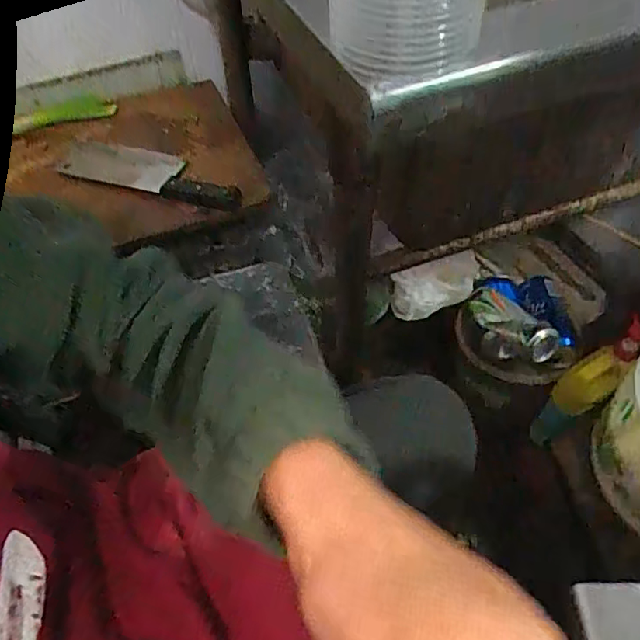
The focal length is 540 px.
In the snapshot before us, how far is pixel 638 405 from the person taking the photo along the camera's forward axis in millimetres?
453

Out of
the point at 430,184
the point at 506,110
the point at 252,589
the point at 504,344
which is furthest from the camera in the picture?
the point at 504,344

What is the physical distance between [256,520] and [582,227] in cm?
88.0

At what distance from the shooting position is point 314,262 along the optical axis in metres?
0.89

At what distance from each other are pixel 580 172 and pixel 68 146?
72.5 centimetres

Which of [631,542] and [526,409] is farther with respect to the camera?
[526,409]

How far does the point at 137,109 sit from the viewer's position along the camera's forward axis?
0.86 m

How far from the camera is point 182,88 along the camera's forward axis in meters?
0.83

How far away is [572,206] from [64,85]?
0.77 m

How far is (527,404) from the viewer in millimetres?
927

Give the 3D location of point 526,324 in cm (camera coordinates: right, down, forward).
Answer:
(33.2, 0.7, 87.4)

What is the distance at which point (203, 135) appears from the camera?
796mm

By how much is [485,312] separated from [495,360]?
0.09m

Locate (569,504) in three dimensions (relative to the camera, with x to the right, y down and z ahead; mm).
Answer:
(247, 182, 538)

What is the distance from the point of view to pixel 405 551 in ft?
0.68

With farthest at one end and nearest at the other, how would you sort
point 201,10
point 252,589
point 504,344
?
1. point 504,344
2. point 201,10
3. point 252,589

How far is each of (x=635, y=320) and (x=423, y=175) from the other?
1.489ft

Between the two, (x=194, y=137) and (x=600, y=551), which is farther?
(x=194, y=137)

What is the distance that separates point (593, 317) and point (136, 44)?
958 millimetres

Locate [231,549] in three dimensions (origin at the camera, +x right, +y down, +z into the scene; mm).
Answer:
(-76, 197, 467)

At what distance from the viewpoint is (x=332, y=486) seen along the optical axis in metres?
0.23

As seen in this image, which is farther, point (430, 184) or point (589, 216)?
point (589, 216)

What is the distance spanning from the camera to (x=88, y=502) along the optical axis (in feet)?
1.55
